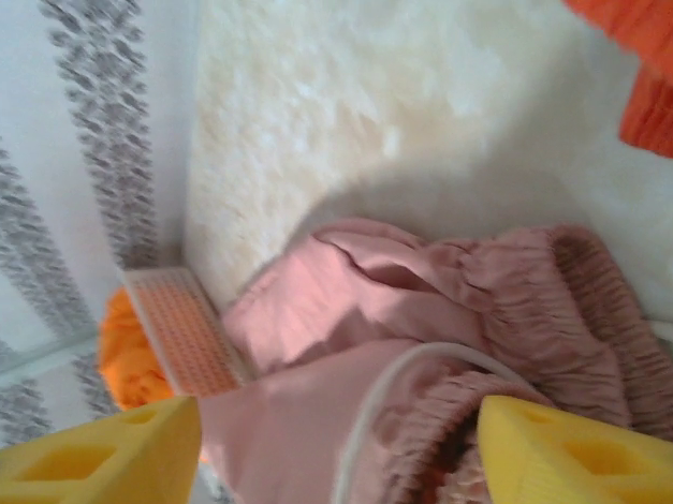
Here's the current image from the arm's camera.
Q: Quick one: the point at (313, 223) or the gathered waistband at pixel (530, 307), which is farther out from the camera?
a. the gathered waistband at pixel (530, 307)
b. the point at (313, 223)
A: b. the point at (313, 223)
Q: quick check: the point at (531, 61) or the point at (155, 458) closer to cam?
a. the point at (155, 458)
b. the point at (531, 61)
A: a. the point at (155, 458)
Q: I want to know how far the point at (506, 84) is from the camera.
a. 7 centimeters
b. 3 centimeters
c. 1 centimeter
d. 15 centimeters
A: d. 15 centimeters
